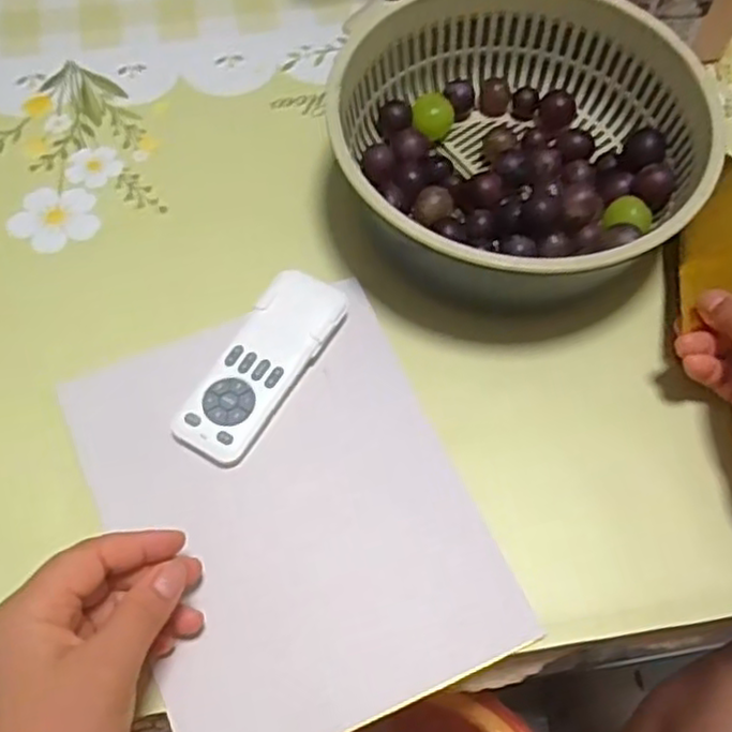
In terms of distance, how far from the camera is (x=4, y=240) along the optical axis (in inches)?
19.67

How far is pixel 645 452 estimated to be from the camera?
1.434 ft

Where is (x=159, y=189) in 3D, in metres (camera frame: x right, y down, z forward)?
(-0.140, -0.117, 0.525)

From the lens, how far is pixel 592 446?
45.0cm

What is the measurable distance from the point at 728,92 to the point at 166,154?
0.41 metres

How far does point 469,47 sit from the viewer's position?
1.776 feet

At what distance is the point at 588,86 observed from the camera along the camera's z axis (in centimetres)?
53.8

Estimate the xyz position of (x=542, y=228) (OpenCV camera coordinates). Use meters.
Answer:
(0.108, -0.081, 0.465)

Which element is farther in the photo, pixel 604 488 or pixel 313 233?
pixel 313 233

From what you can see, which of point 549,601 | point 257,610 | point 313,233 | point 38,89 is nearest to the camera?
point 257,610

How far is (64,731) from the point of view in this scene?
0.907 ft

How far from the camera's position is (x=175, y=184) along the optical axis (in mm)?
527

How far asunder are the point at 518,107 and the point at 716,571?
33.9 cm

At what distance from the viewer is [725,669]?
40.6 centimetres

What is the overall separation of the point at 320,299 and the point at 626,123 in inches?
9.77

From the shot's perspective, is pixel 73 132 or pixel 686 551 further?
pixel 73 132

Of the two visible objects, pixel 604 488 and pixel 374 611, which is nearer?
pixel 374 611

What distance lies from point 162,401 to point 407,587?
0.17 meters

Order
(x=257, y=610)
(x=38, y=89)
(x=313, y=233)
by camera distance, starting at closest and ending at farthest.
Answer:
1. (x=257, y=610)
2. (x=313, y=233)
3. (x=38, y=89)

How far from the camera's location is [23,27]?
1.990 feet

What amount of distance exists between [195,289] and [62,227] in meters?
0.10

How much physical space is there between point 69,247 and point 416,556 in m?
0.30

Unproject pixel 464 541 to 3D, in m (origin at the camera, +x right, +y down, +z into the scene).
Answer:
(0.053, 0.095, 0.392)
